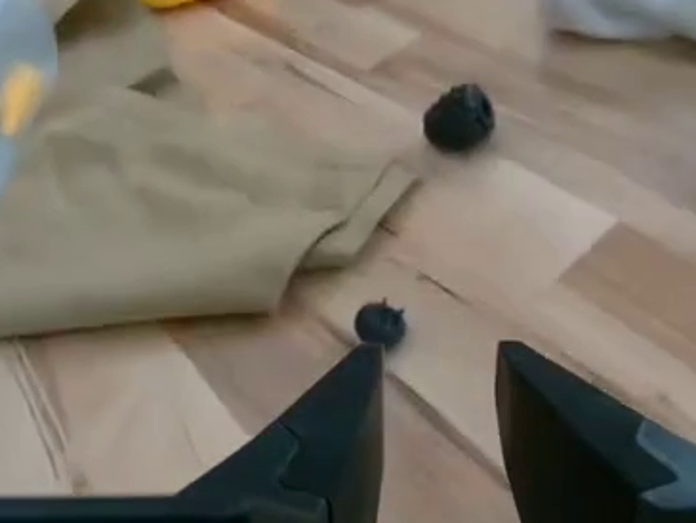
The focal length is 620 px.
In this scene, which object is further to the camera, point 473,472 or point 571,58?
point 571,58

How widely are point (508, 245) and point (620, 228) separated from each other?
1.45 inches

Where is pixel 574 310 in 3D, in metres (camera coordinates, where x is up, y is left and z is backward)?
(-0.015, -0.069, -0.182)

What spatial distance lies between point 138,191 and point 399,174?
0.115 meters

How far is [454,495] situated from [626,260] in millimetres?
90

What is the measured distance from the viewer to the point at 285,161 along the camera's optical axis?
256 millimetres

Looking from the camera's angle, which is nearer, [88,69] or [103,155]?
[103,155]

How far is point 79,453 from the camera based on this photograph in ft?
0.656

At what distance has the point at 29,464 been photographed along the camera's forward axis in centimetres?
20.2

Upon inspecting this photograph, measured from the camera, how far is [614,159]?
21.5cm

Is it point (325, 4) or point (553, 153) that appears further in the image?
point (325, 4)

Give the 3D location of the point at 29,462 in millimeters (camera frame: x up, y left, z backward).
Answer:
(-64, 101, -203)

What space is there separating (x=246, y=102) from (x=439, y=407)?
0.619 ft

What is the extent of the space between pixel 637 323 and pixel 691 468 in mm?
124

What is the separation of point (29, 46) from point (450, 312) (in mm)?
280

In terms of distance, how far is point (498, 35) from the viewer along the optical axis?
0.282 m

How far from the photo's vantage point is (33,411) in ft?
0.708

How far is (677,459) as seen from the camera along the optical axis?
0.062 meters

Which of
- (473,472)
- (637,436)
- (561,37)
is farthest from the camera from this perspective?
(561,37)

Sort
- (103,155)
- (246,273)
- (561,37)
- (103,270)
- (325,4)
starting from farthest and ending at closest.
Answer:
1. (325,4)
2. (103,155)
3. (561,37)
4. (103,270)
5. (246,273)

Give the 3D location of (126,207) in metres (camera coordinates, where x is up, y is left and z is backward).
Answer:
(0.023, 0.092, -0.267)

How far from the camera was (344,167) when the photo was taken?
24.3cm

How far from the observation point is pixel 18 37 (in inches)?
12.83
